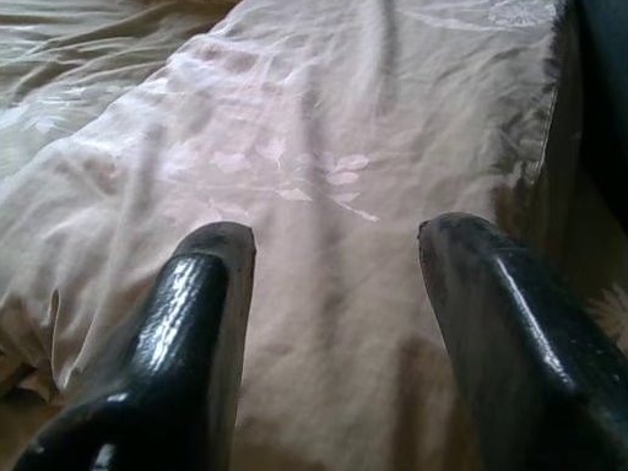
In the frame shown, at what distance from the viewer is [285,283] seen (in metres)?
0.25

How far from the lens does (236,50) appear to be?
0.46 meters

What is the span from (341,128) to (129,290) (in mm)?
179

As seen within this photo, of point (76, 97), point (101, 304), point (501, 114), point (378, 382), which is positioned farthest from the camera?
point (76, 97)

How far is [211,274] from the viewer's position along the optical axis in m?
0.07

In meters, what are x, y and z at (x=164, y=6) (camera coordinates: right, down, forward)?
(-0.227, -0.349, 0.752)

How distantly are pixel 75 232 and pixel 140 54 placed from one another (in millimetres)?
452

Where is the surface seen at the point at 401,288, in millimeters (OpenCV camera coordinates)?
(43, 26, 244)

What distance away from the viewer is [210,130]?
0.37m

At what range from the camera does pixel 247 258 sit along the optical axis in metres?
0.10

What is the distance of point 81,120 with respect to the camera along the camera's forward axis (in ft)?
1.93

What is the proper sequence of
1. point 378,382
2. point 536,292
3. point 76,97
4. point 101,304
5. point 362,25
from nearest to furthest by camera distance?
point 536,292, point 378,382, point 101,304, point 362,25, point 76,97

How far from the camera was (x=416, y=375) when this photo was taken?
8.61 inches

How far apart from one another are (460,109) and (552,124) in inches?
2.93

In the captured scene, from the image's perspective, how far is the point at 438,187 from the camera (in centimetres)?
29.5

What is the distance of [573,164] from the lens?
41.0 centimetres

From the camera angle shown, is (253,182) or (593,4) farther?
(593,4)

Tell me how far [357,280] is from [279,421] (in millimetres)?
76

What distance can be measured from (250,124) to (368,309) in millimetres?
194

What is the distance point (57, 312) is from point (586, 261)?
408mm

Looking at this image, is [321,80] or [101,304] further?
[321,80]

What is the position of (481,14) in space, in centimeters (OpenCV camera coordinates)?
(15.9, -21.0, 45.6)

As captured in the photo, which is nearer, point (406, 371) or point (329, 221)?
point (406, 371)
